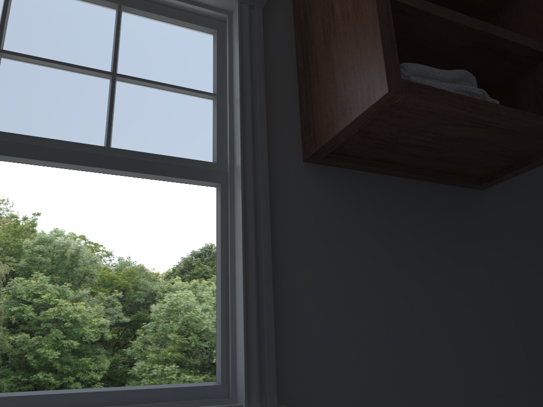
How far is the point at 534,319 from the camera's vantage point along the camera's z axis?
1405 mm

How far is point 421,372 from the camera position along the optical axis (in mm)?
1177

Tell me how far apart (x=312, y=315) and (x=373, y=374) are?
208 millimetres

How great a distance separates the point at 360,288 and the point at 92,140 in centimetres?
213

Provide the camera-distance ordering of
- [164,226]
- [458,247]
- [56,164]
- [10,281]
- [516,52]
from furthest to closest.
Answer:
[164,226] → [10,281] → [458,247] → [516,52] → [56,164]

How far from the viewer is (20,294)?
12.0 m

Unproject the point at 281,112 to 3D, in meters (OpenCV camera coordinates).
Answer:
(0.03, -0.24, 1.25)

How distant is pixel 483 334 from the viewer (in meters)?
1.30

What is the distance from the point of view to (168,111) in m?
3.02

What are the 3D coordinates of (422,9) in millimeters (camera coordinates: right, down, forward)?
(350, -450, 1091)

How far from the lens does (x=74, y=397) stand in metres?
0.88

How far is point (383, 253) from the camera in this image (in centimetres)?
125

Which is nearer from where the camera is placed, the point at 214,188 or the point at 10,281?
the point at 10,281

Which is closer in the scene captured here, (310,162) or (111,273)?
(310,162)

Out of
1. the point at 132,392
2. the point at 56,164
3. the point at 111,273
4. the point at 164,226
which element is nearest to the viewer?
the point at 132,392

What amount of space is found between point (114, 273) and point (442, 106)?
13.2 m

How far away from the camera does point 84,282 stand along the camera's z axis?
1272cm

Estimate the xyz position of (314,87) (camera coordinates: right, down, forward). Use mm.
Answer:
(111, -299, 1212)

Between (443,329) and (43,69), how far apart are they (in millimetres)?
2656

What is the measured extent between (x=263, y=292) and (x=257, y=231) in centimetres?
14

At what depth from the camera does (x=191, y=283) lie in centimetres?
1350

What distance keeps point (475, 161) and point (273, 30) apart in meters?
0.68

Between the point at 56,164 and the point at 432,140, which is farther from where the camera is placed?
the point at 432,140
